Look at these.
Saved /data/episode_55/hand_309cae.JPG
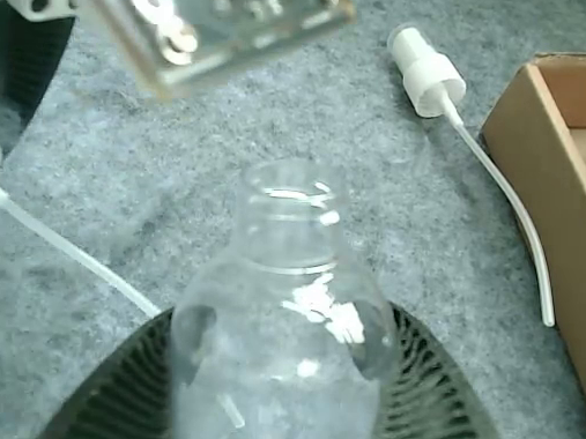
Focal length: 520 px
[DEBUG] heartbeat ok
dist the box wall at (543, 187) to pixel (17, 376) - 188 mm
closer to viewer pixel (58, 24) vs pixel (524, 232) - pixel (58, 24)
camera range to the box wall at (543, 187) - 192 mm
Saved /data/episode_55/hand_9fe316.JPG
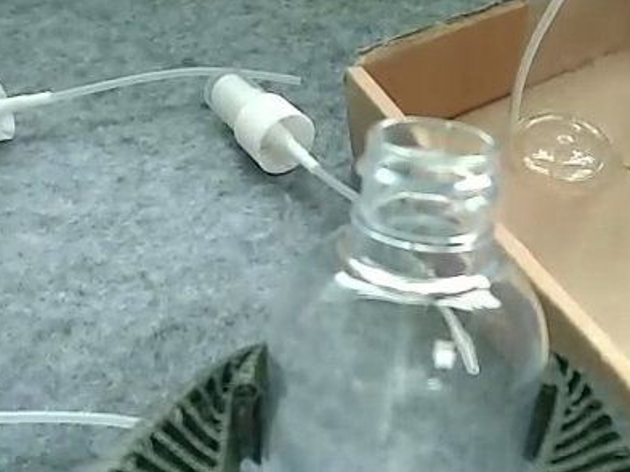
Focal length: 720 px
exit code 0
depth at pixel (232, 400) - 112 mm
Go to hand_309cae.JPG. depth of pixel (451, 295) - 193 mm
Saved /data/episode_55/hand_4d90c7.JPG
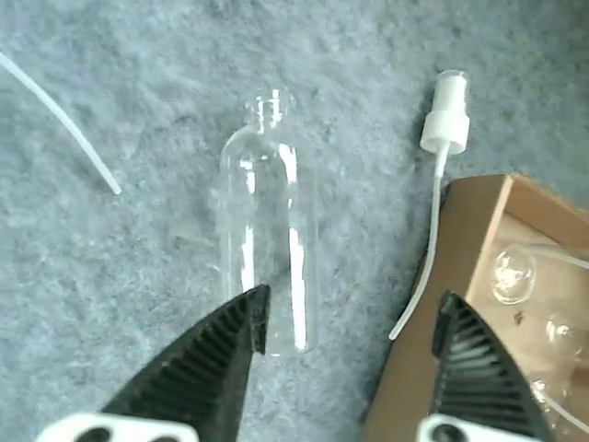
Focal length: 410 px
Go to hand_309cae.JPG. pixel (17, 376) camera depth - 160 mm
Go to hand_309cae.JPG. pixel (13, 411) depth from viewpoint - 155 mm
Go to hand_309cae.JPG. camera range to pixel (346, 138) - 222 mm
